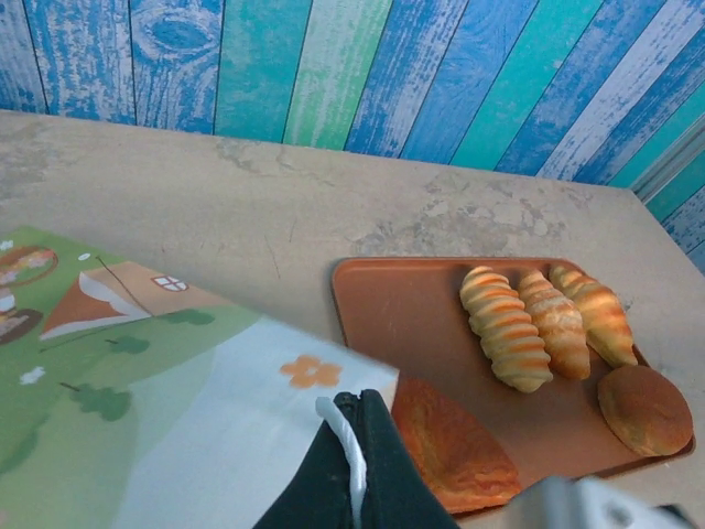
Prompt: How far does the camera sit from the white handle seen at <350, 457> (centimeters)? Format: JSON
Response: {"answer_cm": 6.7}

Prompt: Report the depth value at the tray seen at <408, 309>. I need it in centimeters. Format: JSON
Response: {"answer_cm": 47.2}

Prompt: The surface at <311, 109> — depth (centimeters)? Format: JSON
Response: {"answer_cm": 59.1}

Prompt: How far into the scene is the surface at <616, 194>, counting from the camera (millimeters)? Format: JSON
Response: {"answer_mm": 818}

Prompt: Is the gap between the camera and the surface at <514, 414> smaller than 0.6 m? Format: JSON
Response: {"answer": true}

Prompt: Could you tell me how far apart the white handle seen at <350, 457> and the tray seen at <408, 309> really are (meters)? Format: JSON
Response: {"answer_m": 0.410}

